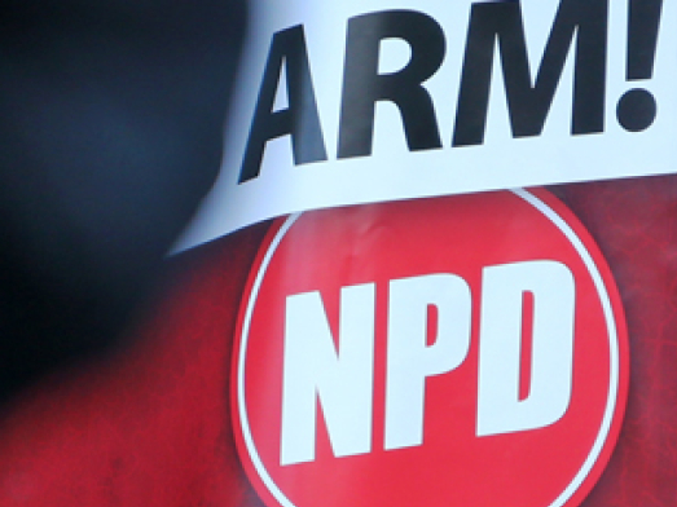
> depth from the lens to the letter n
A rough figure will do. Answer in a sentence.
The camera is 7 ft from the letter n.
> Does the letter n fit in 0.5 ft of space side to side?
yes
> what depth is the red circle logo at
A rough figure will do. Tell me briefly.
Roughly 7 ft from the viewpoint.
